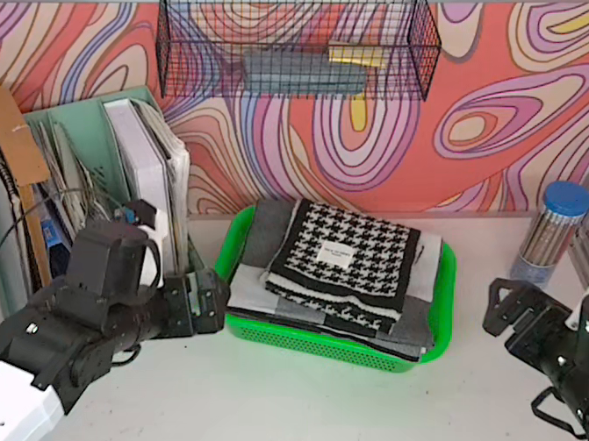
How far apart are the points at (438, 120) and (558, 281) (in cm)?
34.8
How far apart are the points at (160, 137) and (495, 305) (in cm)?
54.3
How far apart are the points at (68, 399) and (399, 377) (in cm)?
63.1
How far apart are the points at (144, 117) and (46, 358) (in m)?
0.589
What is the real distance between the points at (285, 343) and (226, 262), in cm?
16.0
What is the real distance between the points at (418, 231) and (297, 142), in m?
0.301
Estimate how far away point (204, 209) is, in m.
1.265
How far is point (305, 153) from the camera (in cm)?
116.5
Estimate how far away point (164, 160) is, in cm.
92.8
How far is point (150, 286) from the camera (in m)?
0.674
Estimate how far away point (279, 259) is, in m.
0.944
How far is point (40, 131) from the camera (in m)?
0.985
